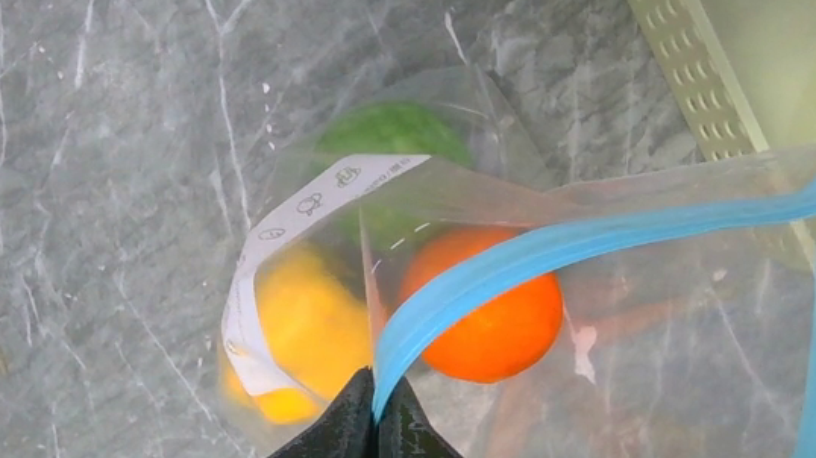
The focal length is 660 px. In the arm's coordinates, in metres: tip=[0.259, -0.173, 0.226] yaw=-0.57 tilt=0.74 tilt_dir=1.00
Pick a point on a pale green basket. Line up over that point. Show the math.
Pale green basket: pixel (795, 29)
Going straight down, the gripper lands at: (401, 280)
Gap right in the picture ~ 0.200 m
Gap up in the picture ~ 0.131 m
Picture right, in the arm's axes = (cos(yaw), sin(yaw)) = (cos(-0.57), sin(-0.57)) = (0.842, -0.540)
Picture up, in the arm's axes = (-sin(yaw), cos(yaw)) = (0.540, 0.842)
Move = gap right * picture right + gap up * picture up = 0.200 * (0.842, -0.540) + 0.131 * (0.540, 0.842) = (0.239, 0.002) m
Goal = tip + move = (0.259, -0.173) + (0.239, 0.002) = (0.498, -0.171) m
Distance to move = sqrt(0.239**2 + 0.002**2) = 0.239 m
Lined up before moving (within 0.02 m)? 0.239 >= 0.02, so no
